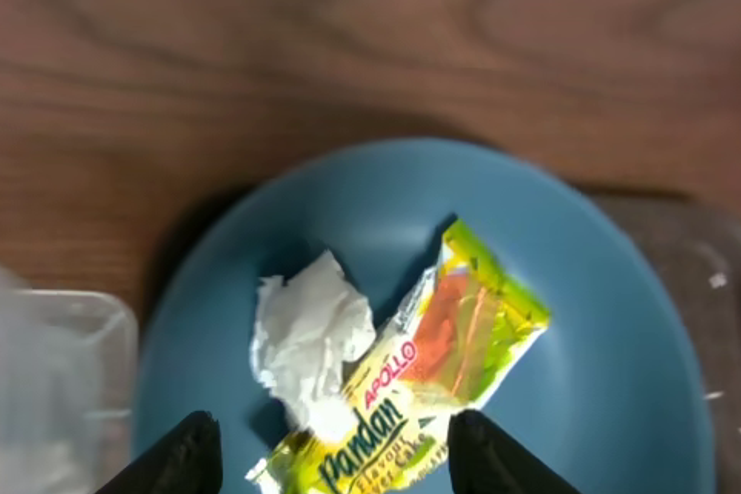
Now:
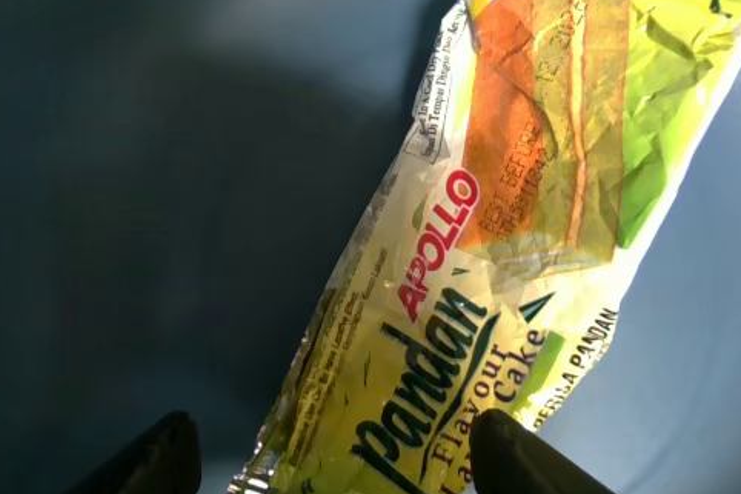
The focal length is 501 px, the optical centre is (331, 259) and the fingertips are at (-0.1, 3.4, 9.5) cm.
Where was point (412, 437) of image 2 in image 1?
[348, 471]
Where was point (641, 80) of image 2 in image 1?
[496, 334]
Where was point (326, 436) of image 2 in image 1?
[308, 457]
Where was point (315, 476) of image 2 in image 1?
[296, 477]
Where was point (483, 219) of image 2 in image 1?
[413, 369]
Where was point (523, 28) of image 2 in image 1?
[458, 292]
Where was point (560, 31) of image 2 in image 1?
[472, 301]
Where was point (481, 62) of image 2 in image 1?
[435, 298]
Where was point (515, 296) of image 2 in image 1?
[418, 412]
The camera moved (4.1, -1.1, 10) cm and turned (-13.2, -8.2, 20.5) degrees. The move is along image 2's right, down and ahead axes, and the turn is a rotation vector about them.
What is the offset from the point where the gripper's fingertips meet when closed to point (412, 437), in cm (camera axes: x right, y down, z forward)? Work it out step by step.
Same point in image 1: (348, 471)
Lens distortion: small
Corrected for the turn = (348, 471) rotated by (13.2, 8.2, -20.5) degrees = (467, 320)
Parallax in y = 320 − 437 = -117 px
Pixels from centre = 320 − 259 = 61 px
Depth = (focal length × move down − pixels from centre × move ahead) ÷ parallax = (501 × (-1.1) − 61 × 10) ÷ (-117) = (-551.1 − 610) ÷ (-117) = -1161.1 ÷ (-117) = 9.9 cm
Right of the camera = (x − centre x) × depth ÷ focal length = (412 − 331) × 9.9 ÷ 501 = 1.6 cm
Down from the camera = (y − centre y) × depth ÷ focal length = (437 − 259) × 9.9 ÷ 501 = 3.5 cm
Offset = (right, down, depth) − fingertips = (1.6, 3.5, 9.9) − (-0.1, 3.4, 9.5) = (1.7, 0.1, 0.4) cm
If I closed now, would that point be between the fingertips? yes
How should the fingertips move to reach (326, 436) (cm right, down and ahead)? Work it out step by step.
Same point in image 1: (308, 457)
Lens distortion: small
Corrected for the turn = (308, 457) rotated by (13.2, 8.2, -20.5) degrees = (426, 320)
Parallax in y = 320 − 436 = -116 px
Pixels from centre = 320 − 259 = 61 px
Depth = (focal length × move down − pixels from centre × move ahead) ÷ parallax = (501 × (-1.1) − 61 × 10) ÷ (-116) = (-551.1 − 610) ÷ (-116) = -1161.1 ÷ (-116) = 10.0 cm
Right of the camera = (x − centre x) × depth ÷ focal length = (326 − 331) × 10.0 ÷ 501 = -0.1 cm
Down from the camera = (y − centre y) × depth ÷ focal length = (436 − 259) × 10.0 ÷ 501 = 3.5 cm
Offset = (right, down, depth) − fingertips = (-0.1, 3.5, 10.0) − (-0.1, 3.4, 9.5) = (0.0, 0.1, 0.5) cm
If I closed now, would that point be between the fingertips? yes
